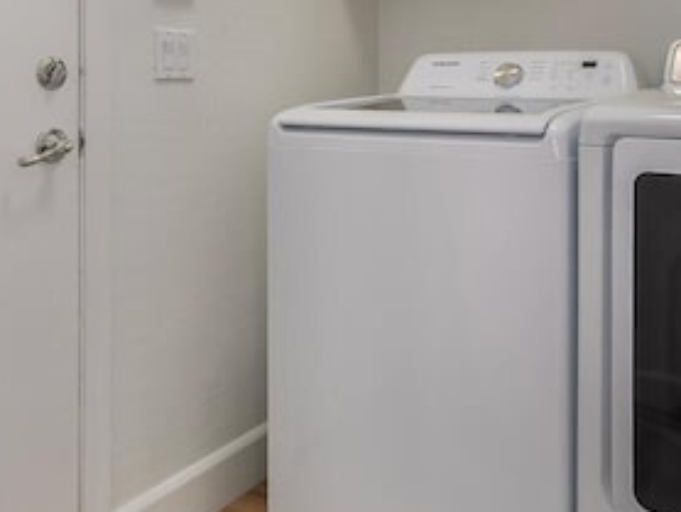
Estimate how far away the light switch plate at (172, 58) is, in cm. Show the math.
Edges: (174, 27), (174, 82)
Physical size ≈ 12.0 cm
Size in the image = 82 - 27 = 55 px
Focal length ≈ 820 px
Depth = focal length · physical size / size in the image = 820 · 12.0 / 55 = 178.9 cm
